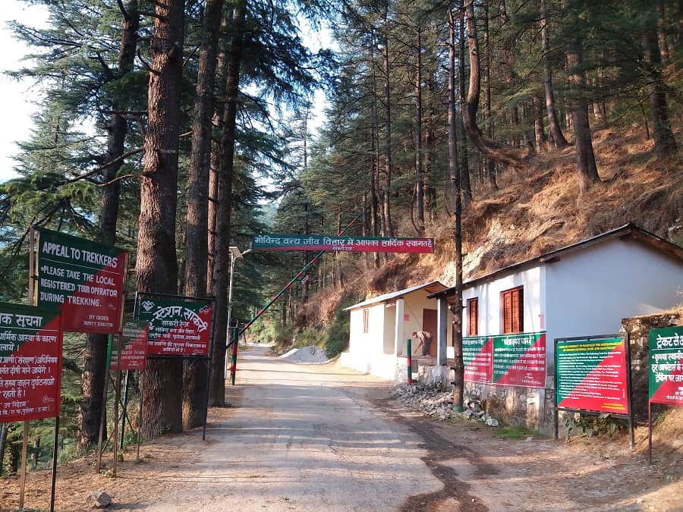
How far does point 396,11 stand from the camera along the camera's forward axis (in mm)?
30859

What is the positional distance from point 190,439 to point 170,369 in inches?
50.5

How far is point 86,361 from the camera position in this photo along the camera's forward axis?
1275 cm

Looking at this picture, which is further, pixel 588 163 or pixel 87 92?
pixel 588 163

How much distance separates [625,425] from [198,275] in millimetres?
8659

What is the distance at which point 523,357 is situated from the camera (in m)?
12.1

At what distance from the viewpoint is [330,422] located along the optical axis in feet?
39.7

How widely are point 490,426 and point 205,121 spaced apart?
9351 mm

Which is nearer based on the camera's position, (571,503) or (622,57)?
(571,503)

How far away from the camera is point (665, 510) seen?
553 centimetres

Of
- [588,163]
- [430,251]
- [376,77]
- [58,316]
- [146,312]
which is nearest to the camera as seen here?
[58,316]

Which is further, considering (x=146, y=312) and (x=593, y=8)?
(x=593, y=8)

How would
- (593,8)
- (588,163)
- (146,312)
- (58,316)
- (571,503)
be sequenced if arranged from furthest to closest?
(588,163) → (593,8) → (146,312) → (571,503) → (58,316)

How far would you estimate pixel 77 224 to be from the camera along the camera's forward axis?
11.5 meters

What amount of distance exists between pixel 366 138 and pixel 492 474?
34.8m

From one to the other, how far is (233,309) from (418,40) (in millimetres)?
22584

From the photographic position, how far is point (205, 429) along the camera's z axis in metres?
9.57

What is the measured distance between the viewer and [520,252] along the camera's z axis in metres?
21.0

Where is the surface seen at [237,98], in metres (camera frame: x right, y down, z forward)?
(-2.74, -4.13, 14.13)

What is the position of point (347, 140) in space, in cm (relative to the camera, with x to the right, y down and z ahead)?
(44, -889, 4144)

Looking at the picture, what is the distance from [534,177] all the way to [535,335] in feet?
48.8

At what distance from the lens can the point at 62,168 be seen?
1625 centimetres

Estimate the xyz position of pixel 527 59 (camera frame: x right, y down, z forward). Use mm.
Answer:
(8261, -8715, 23844)
